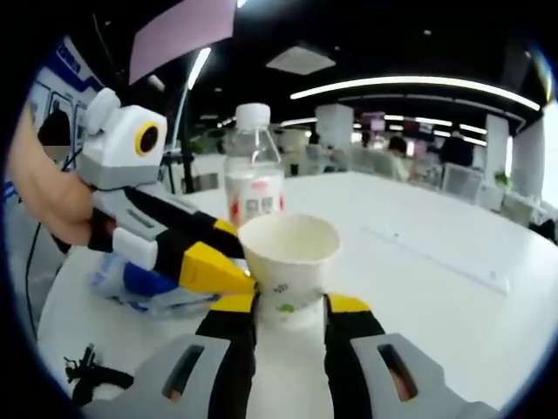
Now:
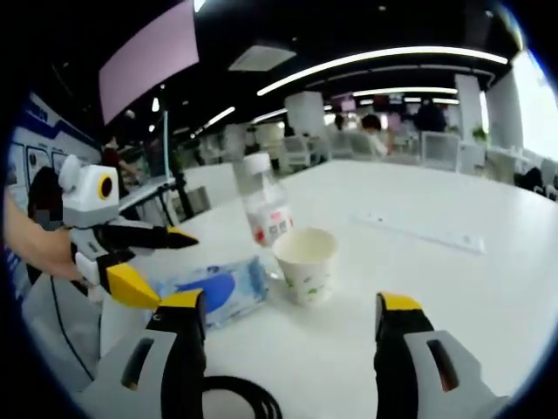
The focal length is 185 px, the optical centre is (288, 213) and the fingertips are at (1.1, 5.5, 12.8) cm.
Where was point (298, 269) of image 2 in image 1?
[270, 268]
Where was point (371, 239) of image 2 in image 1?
[383, 256]
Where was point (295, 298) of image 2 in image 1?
[262, 312]
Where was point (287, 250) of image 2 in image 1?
[263, 239]
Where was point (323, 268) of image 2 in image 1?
[310, 275]
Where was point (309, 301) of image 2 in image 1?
[281, 322]
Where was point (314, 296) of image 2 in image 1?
[290, 316]
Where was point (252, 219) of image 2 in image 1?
[229, 185]
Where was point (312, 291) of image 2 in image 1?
[287, 309]
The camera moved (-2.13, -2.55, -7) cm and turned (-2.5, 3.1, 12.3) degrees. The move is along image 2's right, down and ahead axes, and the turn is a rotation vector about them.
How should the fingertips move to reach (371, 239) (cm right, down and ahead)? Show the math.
Match in image 1: (383, 256)
Lens distortion: large, but it has little effect on this depth
Corrected for the turn = (383, 256) rotated by (2.5, -3.1, -12.3) degrees = (376, 227)
Parallax in y = 227 − 239 = -12 px
Pixels from centre = 227 − 213 = 14 px
Depth = (focal length × move down − pixels from centre × move ahead) / parallax = (185 × (-2.55) − 14 × (-7)) / (-12) = (-471.75 − (-98)) / (-12) = -373.75 / (-12) = 31.1 cm
Right of the camera ≈ 15.3 cm
Down from the camera ≈ 4.8 cm
From the fingertips = (right, down, depth) − fingertips = (15.3, 4.8, 31.1) − (1.1, 5.5, 12.8) = (14.2, -0.7, 18.3) cm
Between the fingers? no
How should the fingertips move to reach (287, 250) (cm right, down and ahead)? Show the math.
Match in image 1: (263, 239)
Lens distortion: small
Corrected for the turn = (263, 239) rotated by (2.5, -3.1, -12.3) degrees = (258, 237)
Parallax in x = 258 − 287 = -29 px
Pixels from centre = 258 − 288 = -30 px
Depth = (focal length × move right − pixels from centre × move ahead) / parallax = (185 × (-2.13) − (-30) × (-7)) / (-29) = (-394.05 − 210) / (-29) = -604.05 / (-29) = 20.8 cm
Right of the camera = (x − centre x) × depth / focal length = (287 − 288) × 20.8 / 185 = -0.1 cm
Down from the camera = (y − centre y) × depth / focal length = (250 − 213) × 20.8 / 185 = 4.2 cm
From the fingertips = (right, down, depth) − fingertips = (-0.1, 4.2, 20.8) − (1.1, 5.5, 12.8) = (-1.2, -1.3, 8.0) cm
Between the fingers? no
